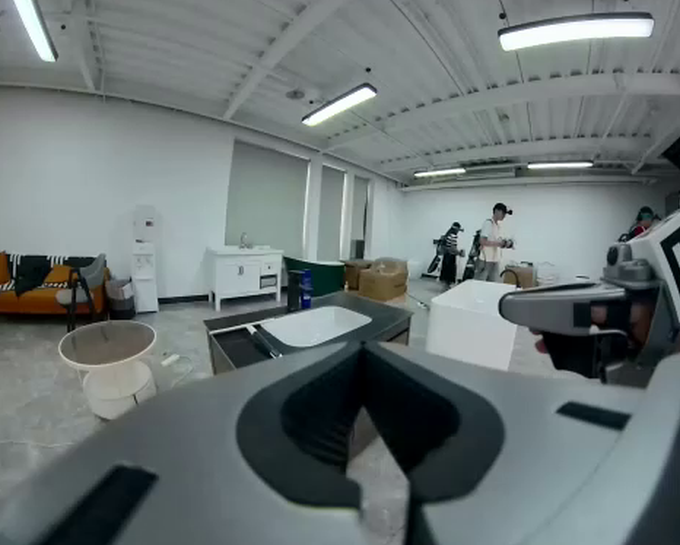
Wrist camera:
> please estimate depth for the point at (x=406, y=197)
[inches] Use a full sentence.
From where the picture was taken, the point at (x=406, y=197) is about 226.7 inches away.
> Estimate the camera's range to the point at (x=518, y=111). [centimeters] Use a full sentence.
The camera is separated from the point at (x=518, y=111) by 185.6 centimeters.
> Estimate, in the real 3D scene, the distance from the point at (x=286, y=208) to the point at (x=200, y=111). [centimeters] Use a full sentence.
The distance from the point at (x=286, y=208) to the point at (x=200, y=111) is 212.6 centimeters.
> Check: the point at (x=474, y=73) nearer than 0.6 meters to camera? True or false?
False
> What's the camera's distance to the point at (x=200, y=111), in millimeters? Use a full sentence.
Relative to the camera, the point at (x=200, y=111) sits at a depth of 2280 millimeters.
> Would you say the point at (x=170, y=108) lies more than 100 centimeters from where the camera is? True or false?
True
